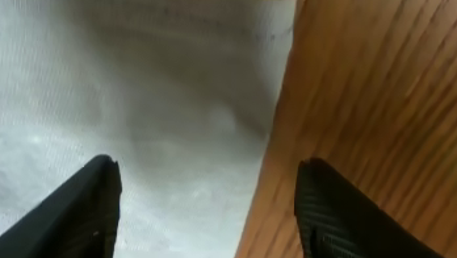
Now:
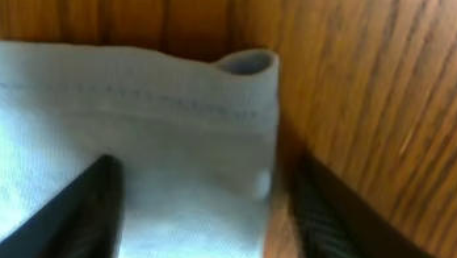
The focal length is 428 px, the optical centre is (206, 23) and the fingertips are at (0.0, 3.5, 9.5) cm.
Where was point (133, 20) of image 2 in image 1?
out of view
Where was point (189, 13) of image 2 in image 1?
out of view
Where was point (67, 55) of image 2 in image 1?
out of view
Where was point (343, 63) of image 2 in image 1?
[371, 5]
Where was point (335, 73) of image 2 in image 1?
[362, 13]
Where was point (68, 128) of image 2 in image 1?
[94, 40]
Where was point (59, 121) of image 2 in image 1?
[86, 33]
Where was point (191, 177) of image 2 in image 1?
[204, 97]
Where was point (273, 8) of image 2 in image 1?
out of view
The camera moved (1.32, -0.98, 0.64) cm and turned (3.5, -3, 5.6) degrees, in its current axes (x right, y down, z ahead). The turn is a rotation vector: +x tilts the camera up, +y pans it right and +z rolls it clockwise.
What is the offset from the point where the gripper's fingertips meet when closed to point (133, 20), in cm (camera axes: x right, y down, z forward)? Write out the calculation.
In image 1: out of view, so can't triangulate
Estimated depth ≈ 8.0 cm
Right of the camera = (x - centre x) · depth / focal length = (133 - 206) · 8.0 / 428 = -1.4 cm
Down from the camera = (y - centre y) · depth / focal length = (20 - 23) · 8.0 / 428 = -0.1 cm
Offset = (right, down, depth) - fingertips = (-1.4, -0.1, 8.0) - (0.0, 3.5, 9.5) = (-1.4, -3.6, -1.5) cm
Would closing now pinch that exact spot? no
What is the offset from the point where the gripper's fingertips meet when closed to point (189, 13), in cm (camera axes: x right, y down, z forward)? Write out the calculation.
In image 1: out of view, so can't triangulate
Estimated depth ≈ 7.9 cm
Right of the camera = (x - centre x) · depth / focal length = (189 - 206) · 7.9 / 428 = -0.3 cm
Down from the camera = (y - centre y) · depth / focal length = (13 - 23) · 7.9 / 428 = -0.2 cm
Offset = (right, down, depth) - fingertips = (-0.3, -0.2, 7.9) - (0.0, 3.5, 9.5) = (-0.3, -3.7, -1.6) cm
Would closing now pinch that exact spot? no
